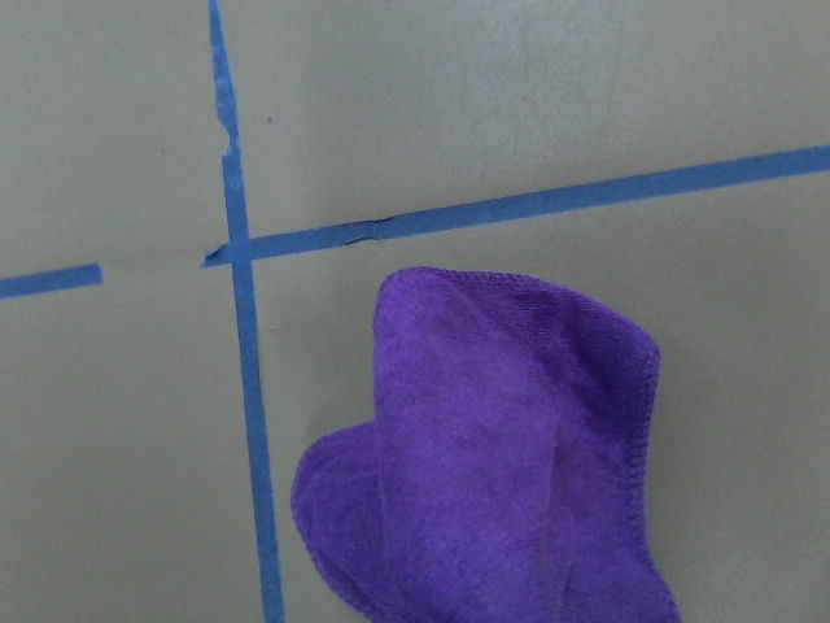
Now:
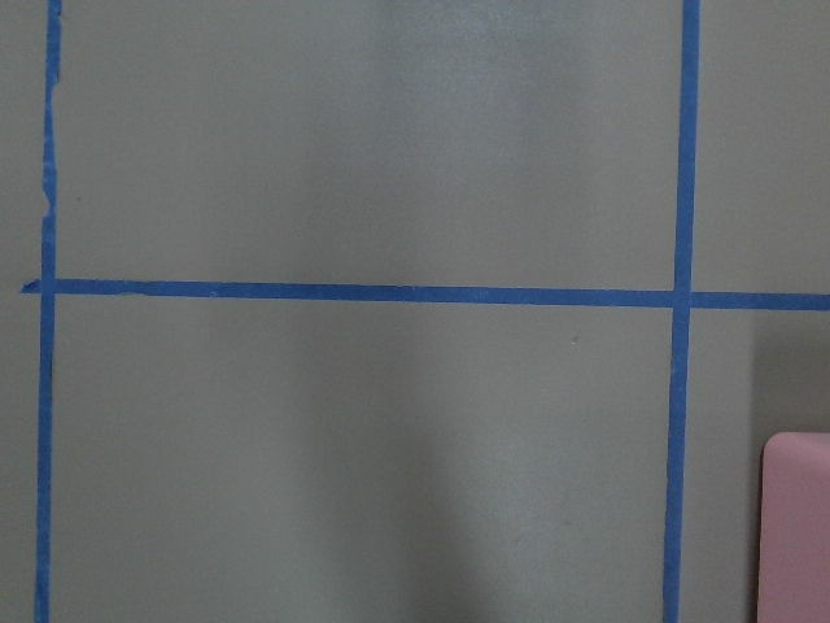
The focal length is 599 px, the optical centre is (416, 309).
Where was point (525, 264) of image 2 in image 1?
out of view
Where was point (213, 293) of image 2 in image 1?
[484, 216]
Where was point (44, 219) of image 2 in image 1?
[225, 158]
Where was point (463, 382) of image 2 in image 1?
out of view
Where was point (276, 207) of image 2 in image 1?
[563, 71]
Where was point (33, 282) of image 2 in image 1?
[220, 247]
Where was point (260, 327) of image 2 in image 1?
[566, 254]
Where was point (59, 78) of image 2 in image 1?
out of view
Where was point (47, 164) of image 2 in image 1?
[220, 82]
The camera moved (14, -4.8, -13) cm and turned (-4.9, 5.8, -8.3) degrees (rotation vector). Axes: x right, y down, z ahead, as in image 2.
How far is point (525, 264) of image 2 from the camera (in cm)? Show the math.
Same point in image 1: out of view, so can't triangulate
Depth by eye ~ 36.6 cm
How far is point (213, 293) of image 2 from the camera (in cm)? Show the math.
Same point in image 1: (484, 216)
Lens distortion: small
With the camera's turn undone = (484, 216) rotated by (4.9, -5.8, 8.3) degrees = (440, 170)
Parallax in x = 440 - 213 = 227 px
Pixels from centre = 440 - 416 = 24 px
Depth = (focal length * move right - pixels from centre * move ahead) / parallax = (599 * 14 - 24 * (-13)) / 227 = (8386 - (-312)) / 227 = 8698 / 227 = 38.3 cm
